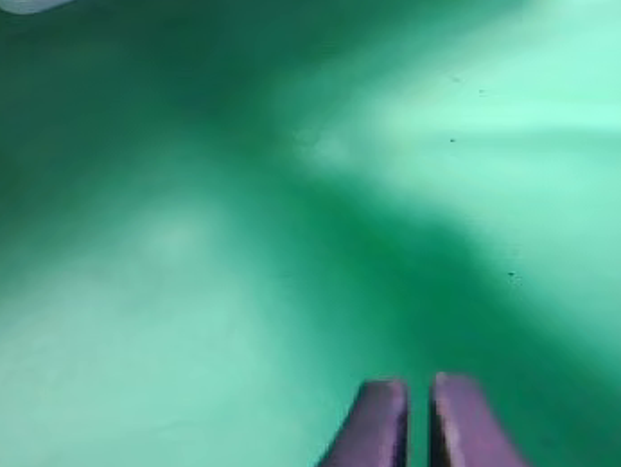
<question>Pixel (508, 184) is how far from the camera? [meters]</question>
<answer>Around 0.496 m</answer>
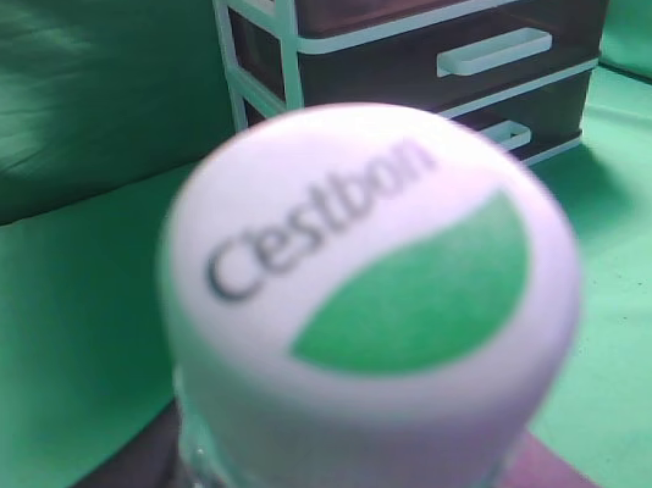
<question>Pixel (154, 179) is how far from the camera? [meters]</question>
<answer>Around 0.700 m</answer>
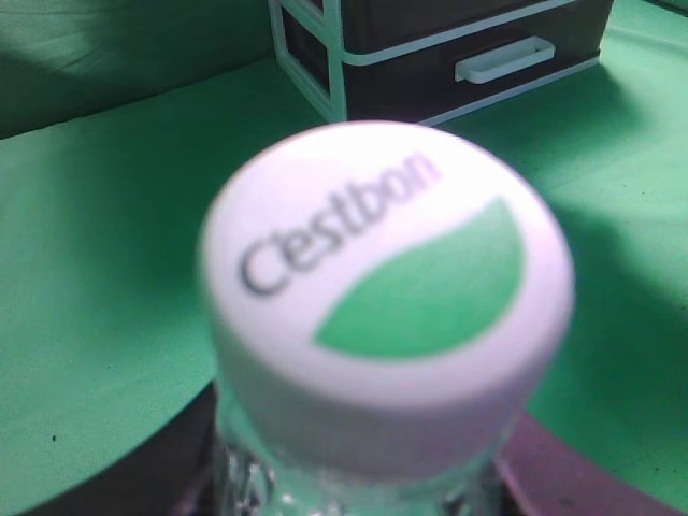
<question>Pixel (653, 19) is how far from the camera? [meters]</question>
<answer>Around 0.725 m</answer>
